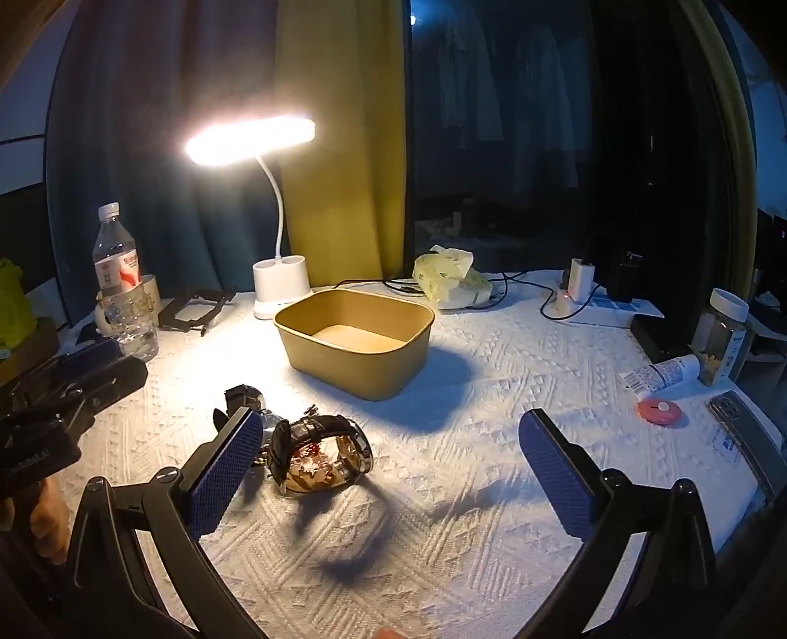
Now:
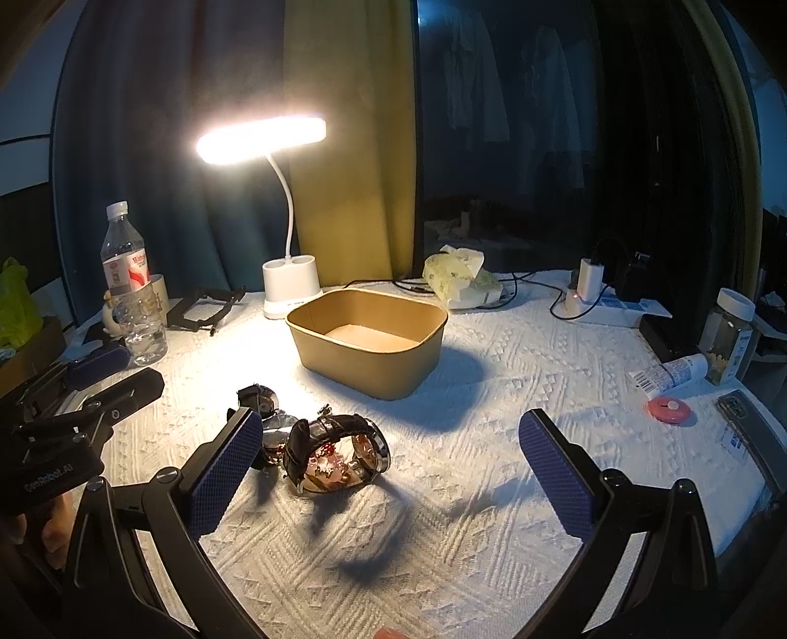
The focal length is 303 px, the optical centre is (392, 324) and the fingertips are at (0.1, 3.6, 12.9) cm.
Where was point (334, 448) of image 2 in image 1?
[319, 448]
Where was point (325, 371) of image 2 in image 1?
[313, 371]
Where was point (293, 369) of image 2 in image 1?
[281, 370]
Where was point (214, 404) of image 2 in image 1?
[202, 404]
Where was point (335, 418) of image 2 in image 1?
[319, 418]
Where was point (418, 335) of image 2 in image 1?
[404, 336]
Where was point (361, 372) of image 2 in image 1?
[348, 373]
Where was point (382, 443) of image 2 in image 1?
[364, 444]
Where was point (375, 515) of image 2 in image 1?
[358, 516]
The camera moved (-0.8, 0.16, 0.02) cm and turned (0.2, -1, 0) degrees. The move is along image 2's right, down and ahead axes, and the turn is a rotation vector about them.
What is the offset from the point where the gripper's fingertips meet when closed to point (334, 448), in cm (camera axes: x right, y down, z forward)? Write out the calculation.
Same point in image 1: (319, 448)
Lens distortion: too large to triangulate
Depth ≈ 21.5 cm
Right of the camera ≈ -4.4 cm
Down from the camera ≈ 9.4 cm
Offset = (right, down, depth) - fingertips = (-4.4, 9.4, 21.5) - (0.1, 3.6, 12.9) = (-4.5, 5.8, 8.6) cm
Between the fingers? no
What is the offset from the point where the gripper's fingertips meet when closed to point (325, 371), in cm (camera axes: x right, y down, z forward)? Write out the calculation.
Same point in image 1: (313, 371)
Lens distortion: small
With the camera's turn undone = (313, 371) rotated by (-0.2, 1, 0) degrees = (319, 372)
Shift in x = 319 - 325 = -6 px, too small to triangulate
Depth ≈ 30.3 cm
Right of the camera = (x - centre x) · depth / focal length = (325 - 392) · 30.3 / 303 = -6.7 cm
Down from the camera = (y - centre y) · depth / focal length = (371 - 324) · 30.3 / 303 = 4.7 cm
Offset = (right, down, depth) - fingertips = (-6.7, 4.7, 30.3) - (0.1, 3.6, 12.9) = (-6.8, 1.1, 17.4) cm
Between the fingers? no
